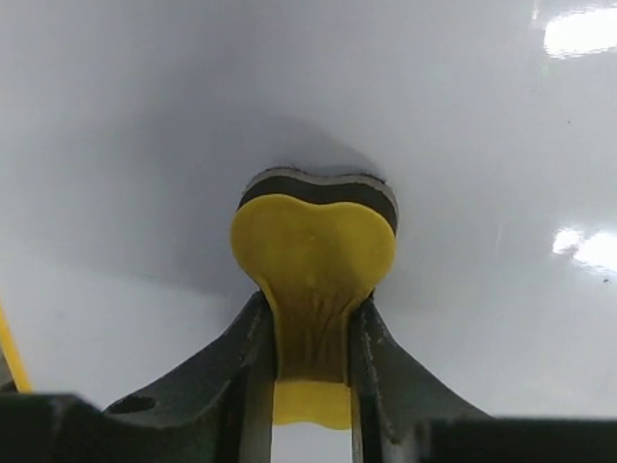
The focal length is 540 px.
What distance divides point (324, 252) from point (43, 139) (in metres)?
0.084

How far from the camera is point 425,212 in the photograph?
135 mm

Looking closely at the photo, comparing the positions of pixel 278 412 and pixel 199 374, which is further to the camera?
pixel 278 412

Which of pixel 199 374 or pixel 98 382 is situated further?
pixel 98 382

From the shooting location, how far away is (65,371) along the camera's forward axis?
18.1 cm

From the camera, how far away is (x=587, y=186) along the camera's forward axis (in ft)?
0.409

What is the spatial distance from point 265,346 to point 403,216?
48mm

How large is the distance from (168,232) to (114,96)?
3.8 centimetres

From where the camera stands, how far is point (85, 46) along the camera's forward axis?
13.4cm

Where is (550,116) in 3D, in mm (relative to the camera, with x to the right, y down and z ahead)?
(55, -26, 120)

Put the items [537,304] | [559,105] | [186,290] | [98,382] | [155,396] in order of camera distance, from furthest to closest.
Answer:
[98,382], [186,290], [537,304], [559,105], [155,396]

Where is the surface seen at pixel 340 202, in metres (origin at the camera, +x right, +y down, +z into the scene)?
(0.007, -0.006, 0.118)

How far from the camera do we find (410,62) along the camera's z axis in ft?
0.399

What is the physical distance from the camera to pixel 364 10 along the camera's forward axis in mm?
120

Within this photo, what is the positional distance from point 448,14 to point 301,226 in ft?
0.185

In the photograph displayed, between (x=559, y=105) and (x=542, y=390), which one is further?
(x=542, y=390)

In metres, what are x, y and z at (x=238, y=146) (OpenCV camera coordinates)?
(-0.017, -0.021, 0.138)

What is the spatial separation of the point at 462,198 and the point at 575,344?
0.173ft

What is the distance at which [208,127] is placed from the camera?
0.450 ft

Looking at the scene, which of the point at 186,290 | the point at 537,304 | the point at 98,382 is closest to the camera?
the point at 537,304

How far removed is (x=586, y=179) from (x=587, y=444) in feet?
0.349

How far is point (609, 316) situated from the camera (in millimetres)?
136

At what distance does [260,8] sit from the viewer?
12.4 centimetres
